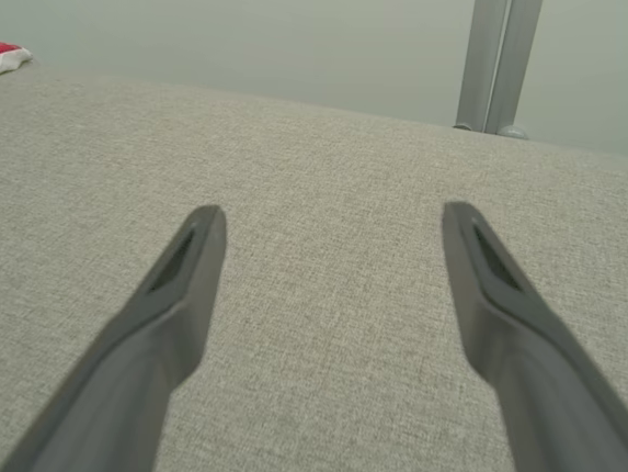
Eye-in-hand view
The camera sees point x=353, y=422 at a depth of 19.0 centimetres.
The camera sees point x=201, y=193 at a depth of 29.4 centimetres.
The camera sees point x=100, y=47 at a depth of 75.9 centimetres.
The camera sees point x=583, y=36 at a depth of 54.7 centimetres.
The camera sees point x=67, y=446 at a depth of 6.5 centimetres.
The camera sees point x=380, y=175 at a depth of 31.4 centimetres.
